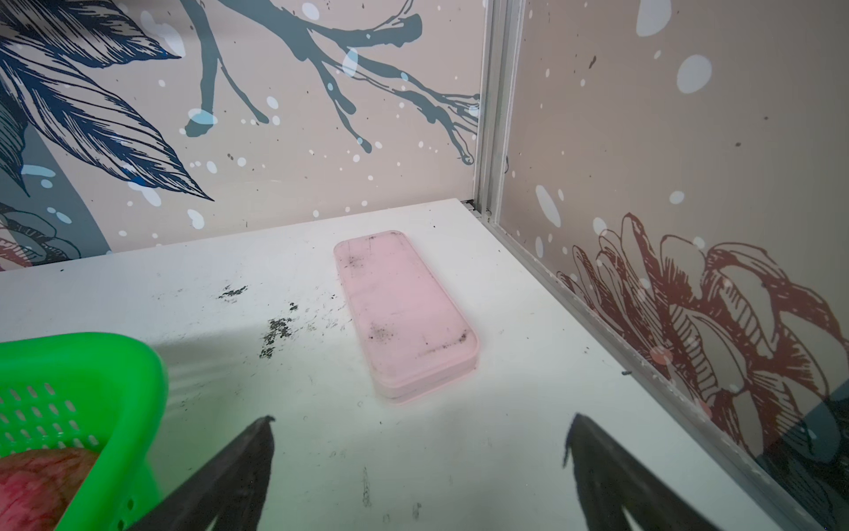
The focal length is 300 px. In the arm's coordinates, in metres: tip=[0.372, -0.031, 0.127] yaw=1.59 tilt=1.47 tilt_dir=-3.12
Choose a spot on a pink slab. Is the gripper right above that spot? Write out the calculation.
Pink slab: at (403, 317)
Where the gripper would land: below the image
Offset right in the image: about -0.015 m
Offset up in the image: about 0.139 m
Image right, in the arm's axes = (cos(yaw), sin(yaw)) = (cos(1.59), sin(1.59)) = (-0.019, 1.000)
Image up, in the arm's axes = (-sin(yaw), cos(yaw)) = (-1.000, -0.019)
Move = offset right * image right + offset up * image up = -0.015 * (-0.019, 1.000) + 0.139 * (-1.000, -0.019) = (-0.139, -0.018) m
Goal = tip + move = (0.372, -0.031) + (-0.139, -0.018) = (0.233, -0.049) m
Distance to move = sqrt((-0.139)^2 + (-0.018)^2) = 0.140 m
Lined up (within 0.02 m)? 0.140 >= 0.02, so no
